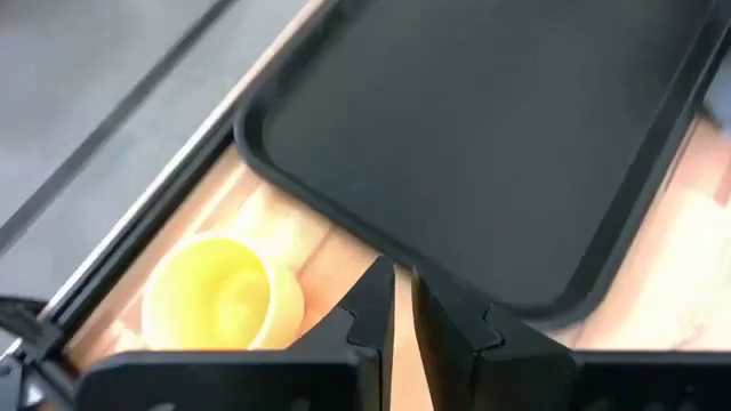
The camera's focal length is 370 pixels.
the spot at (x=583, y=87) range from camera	38.0 centimetres
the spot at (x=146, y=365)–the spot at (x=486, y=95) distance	40.2 centimetres
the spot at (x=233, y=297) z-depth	31.5 centimetres
